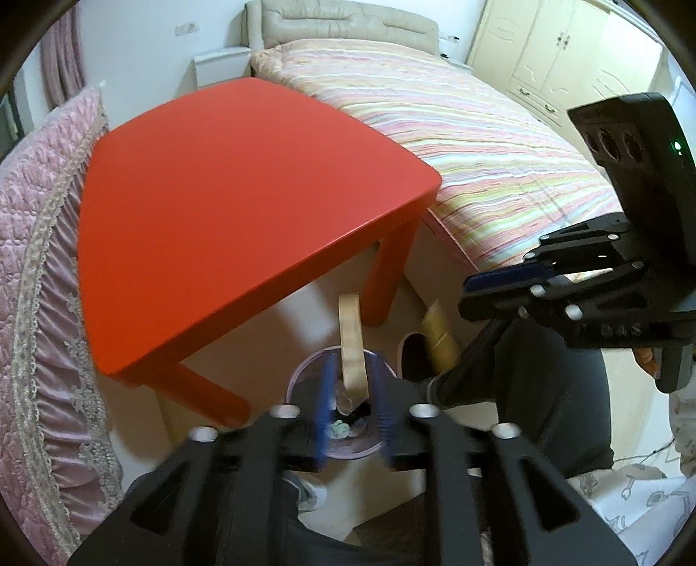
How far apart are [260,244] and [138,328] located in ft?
0.497

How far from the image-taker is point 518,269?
0.135 meters

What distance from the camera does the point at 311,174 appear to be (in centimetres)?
32.6

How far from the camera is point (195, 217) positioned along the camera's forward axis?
0.267m

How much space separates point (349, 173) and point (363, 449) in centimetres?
44.3

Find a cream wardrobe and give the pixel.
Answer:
[566,57]

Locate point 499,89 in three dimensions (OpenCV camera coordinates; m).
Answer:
(1.562, -2.165, 1.872)

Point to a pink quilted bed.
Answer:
(39, 261)

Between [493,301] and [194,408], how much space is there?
444mm

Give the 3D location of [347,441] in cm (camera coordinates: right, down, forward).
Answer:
(-0.9, 33.8, 55.2)

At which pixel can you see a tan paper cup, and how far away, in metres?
(353, 348), 0.127 metres

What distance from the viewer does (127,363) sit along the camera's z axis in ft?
0.574

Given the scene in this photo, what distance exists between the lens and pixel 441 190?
18.63 inches

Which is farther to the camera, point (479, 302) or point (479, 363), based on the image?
point (479, 363)

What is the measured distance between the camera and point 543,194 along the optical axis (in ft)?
1.866

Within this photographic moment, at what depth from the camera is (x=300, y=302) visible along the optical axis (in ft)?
2.474

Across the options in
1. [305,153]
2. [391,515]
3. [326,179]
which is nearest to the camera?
[326,179]

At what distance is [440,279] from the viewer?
59.1 cm

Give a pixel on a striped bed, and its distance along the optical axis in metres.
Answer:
[479,148], 0.604 metres

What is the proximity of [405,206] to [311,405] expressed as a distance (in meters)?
0.294

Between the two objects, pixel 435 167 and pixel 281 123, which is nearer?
pixel 281 123
